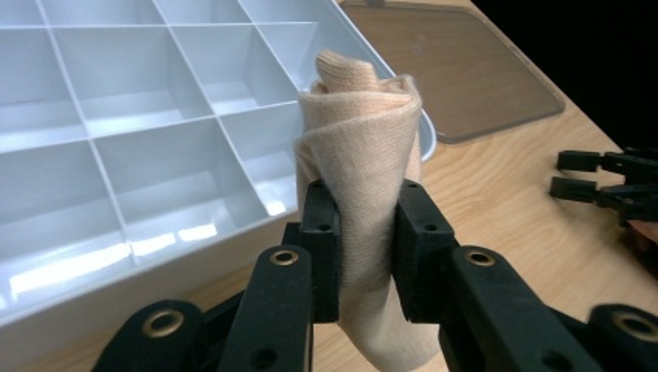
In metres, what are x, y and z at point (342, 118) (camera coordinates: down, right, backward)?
(-0.016, 0.003, -0.081)

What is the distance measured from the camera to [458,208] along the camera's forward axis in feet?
0.997

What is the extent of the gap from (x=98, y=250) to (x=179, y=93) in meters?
0.114

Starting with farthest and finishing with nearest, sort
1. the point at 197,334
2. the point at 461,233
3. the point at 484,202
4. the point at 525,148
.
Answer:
the point at 525,148 → the point at 484,202 → the point at 461,233 → the point at 197,334

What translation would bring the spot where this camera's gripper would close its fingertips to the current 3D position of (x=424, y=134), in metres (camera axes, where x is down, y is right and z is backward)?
(-0.042, 0.053, -0.107)

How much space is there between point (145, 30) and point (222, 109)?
2.92 inches

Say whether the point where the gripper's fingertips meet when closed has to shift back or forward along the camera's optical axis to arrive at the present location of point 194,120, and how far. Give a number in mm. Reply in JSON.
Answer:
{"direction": "forward", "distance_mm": 69}

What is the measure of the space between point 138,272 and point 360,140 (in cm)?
9.1

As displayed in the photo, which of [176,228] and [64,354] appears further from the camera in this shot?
[176,228]

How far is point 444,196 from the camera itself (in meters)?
0.306

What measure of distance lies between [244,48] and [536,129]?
37.9 centimetres

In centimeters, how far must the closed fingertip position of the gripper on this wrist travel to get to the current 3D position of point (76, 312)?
10.7

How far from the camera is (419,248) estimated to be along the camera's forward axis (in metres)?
0.073

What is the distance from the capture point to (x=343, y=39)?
263 mm

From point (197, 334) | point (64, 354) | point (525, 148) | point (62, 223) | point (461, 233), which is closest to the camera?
point (197, 334)

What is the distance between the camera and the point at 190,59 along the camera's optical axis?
0.243 m

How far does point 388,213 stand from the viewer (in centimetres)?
8.7

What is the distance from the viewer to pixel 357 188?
0.082m

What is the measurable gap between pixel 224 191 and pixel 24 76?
0.130m

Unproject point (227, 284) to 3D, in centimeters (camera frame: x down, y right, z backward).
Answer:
(5.8, -6.0, -19.9)

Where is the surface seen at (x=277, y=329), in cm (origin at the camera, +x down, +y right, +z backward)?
(2.2, -0.8, -5.1)

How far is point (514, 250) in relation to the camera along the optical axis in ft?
0.986

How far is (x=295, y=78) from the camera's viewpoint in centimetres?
31.3

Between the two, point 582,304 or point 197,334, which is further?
point 582,304

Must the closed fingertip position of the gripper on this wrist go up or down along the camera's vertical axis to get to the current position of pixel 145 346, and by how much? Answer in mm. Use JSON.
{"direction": "down", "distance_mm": 17}

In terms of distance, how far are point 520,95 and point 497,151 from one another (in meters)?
0.151

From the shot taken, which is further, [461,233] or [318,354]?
[461,233]
